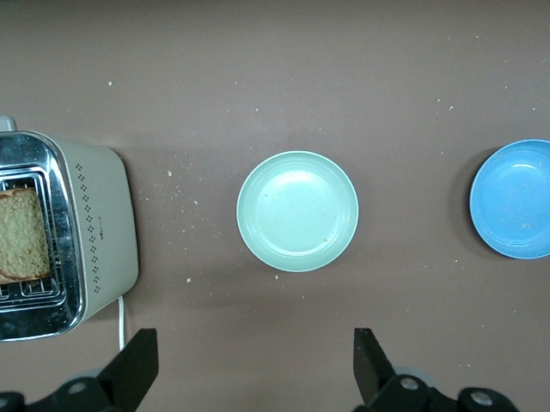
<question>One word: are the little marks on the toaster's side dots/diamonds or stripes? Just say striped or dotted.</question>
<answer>Dotted</answer>
<question>Check: the mint-green plate located at (297,211) nearer than 9 in to camera? Answer yes or no.</question>
<answer>no</answer>
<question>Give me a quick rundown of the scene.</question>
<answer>A grey-brown surface scattered with crumbs holds a toaster on the left and two round empty plates, one mint green in the middle and one blue on the right. Two black gripper fingers come in from the bottom edge and aren't holding anything.</answer>
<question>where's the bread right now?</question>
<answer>The bread is in the slot of the toaster at the left edge of the view.</answer>
